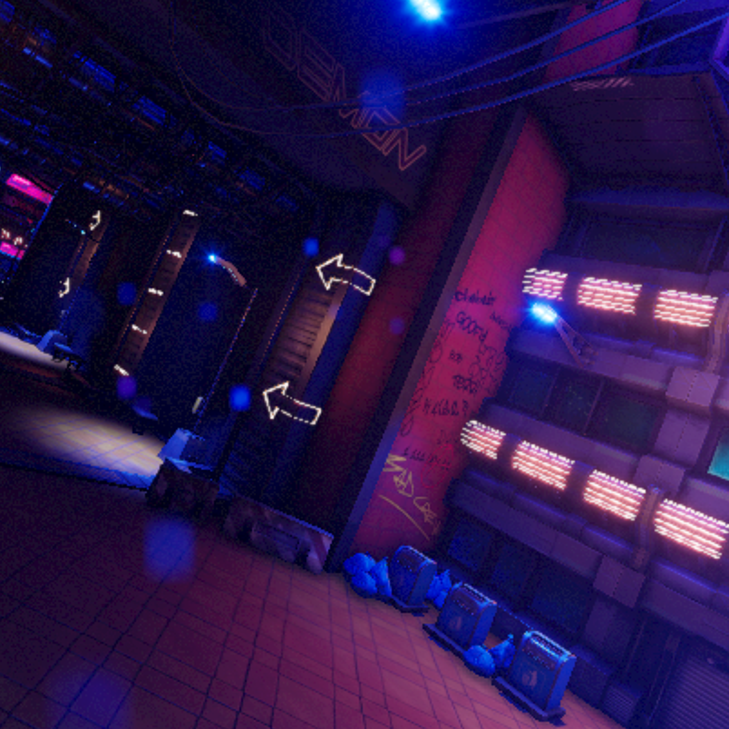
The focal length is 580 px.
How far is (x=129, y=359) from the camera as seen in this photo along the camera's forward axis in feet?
71.4

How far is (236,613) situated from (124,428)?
10.4 metres

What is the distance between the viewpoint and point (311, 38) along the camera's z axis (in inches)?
480

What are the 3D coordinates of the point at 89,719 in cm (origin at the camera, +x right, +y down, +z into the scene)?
(-293, 369, 610)

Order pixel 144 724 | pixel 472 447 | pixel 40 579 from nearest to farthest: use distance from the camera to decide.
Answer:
pixel 144 724 < pixel 40 579 < pixel 472 447

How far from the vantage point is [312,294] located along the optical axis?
54.1 feet

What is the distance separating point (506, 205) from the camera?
620 inches

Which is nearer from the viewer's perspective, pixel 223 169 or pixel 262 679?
pixel 262 679

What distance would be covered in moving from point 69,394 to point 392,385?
12.2 metres

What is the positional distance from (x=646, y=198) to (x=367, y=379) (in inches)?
352

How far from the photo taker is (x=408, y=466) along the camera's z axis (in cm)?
1576

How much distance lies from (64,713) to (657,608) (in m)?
12.3

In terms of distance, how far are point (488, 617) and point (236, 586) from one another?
18.9 ft

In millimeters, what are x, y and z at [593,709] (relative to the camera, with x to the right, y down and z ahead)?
(4663, 7197, 13908)

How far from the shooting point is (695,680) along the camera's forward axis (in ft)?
45.3

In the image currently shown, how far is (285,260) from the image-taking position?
61.1 ft

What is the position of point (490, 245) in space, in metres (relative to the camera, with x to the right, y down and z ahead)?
(3.19, -3.22, 15.72)

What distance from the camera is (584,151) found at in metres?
16.4

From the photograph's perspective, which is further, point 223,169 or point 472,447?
point 472,447

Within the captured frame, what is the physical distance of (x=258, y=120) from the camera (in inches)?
530

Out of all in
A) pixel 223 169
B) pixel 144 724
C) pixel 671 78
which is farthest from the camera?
pixel 223 169

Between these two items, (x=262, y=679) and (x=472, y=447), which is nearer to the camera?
(x=262, y=679)

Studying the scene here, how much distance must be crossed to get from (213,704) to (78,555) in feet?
11.3
